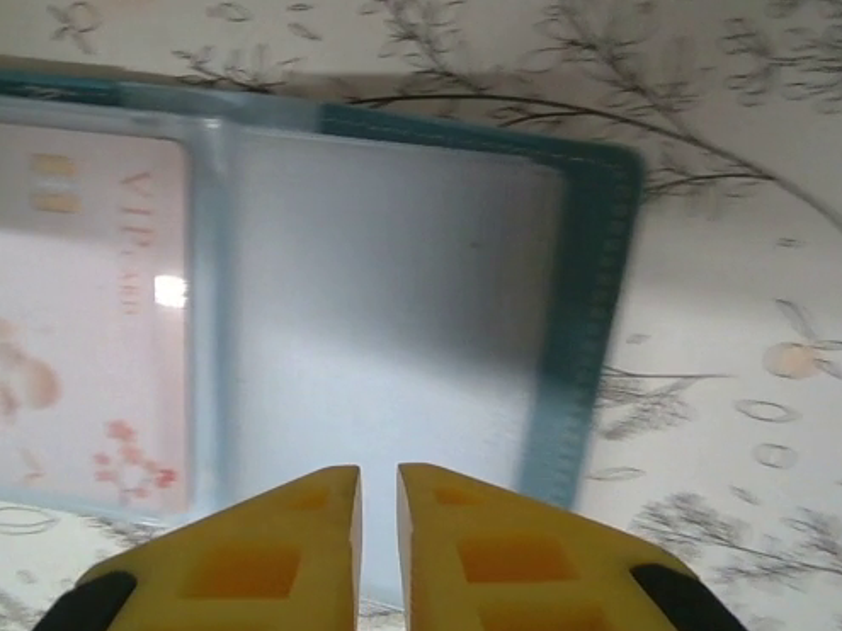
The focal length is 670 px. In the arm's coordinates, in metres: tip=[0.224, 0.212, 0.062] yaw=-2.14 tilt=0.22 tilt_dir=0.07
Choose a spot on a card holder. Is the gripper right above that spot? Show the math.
Card holder: pixel (376, 291)
Spot straight below the gripper: (407, 344)
Offset right in the picture ≈ -0.006 m
Offset up in the picture ≈ 0.011 m
Picture right, in the arm's axes = (cos(yaw), sin(yaw)) = (cos(-2.14), sin(-2.14)) = (-0.539, -0.842)
Picture up, in the arm's axes = (-sin(yaw), cos(yaw)) = (0.842, -0.539)
Move = offset right * picture right + offset up * picture up = -0.006 * (-0.539, -0.842) + 0.011 * (0.842, -0.539) = (0.012, -0.001) m
New position = tip + move = (0.224, 0.212) + (0.012, -0.001) = (0.236, 0.211) m
Distance to move = sqrt(0.012^2 + (-0.001)^2) = 0.012 m
Lined up (within 0.02 m)? 0.012 < 0.02, so yes
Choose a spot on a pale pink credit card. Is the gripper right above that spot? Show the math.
Pale pink credit card: pixel (58, 223)
Spot straight below the gripper: (407, 344)
Offset right in the picture ≈ -0.070 m
Offset up in the picture ≈ 0.028 m
Picture right, in the arm's axes = (cos(yaw), sin(yaw)) = (cos(-2.14), sin(-2.14)) = (-0.539, -0.842)
Picture up, in the arm's axes = (-sin(yaw), cos(yaw)) = (0.842, -0.539)
Move = offset right * picture right + offset up * picture up = -0.070 * (-0.539, -0.842) + 0.028 * (0.842, -0.539) = (0.061, 0.044) m
New position = tip + move = (0.224, 0.212) + (0.061, 0.044) = (0.285, 0.256) m
Distance to move = sqrt(0.061^2 + 0.044^2) = 0.075 m
Lined up (within 0.02 m)? 0.075 >= 0.02, so no
